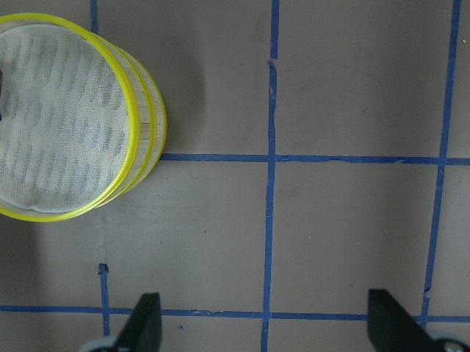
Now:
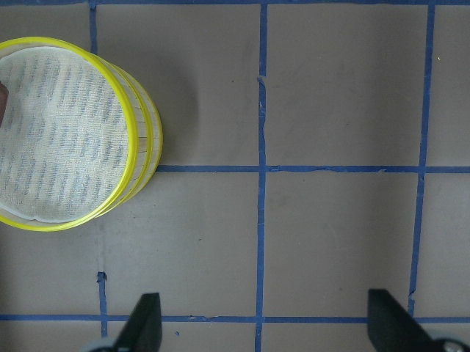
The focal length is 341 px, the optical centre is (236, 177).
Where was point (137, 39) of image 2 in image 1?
[140, 18]
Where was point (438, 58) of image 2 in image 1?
[464, 40]
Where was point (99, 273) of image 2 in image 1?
[100, 265]
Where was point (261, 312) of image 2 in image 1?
[268, 308]
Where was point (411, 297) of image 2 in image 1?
[426, 294]
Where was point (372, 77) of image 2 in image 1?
[392, 61]
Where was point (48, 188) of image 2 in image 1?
[46, 177]
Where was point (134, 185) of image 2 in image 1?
[136, 174]
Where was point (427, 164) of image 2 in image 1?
[447, 155]
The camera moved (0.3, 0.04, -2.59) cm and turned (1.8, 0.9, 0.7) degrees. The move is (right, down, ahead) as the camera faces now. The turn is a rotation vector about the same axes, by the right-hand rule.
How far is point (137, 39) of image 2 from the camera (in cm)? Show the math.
Same point in image 1: (140, 18)
Lens distortion: small
Without the rotation = (140, 18) rotated by (-1.8, -0.9, -0.7) degrees = (134, 31)
Disparity in y = 31 - 39 = -8 px, too small to triangulate
Estimated depth ~ 48.2 cm
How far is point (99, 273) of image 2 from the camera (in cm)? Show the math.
Same point in image 1: (100, 265)
Lens distortion: small
Without the rotation = (100, 265) rotated by (-1.8, -0.9, -0.7) degrees = (94, 279)
Disparity in y = 279 - 273 = 6 px, too small to triangulate
Estimated depth ~ 52.3 cm
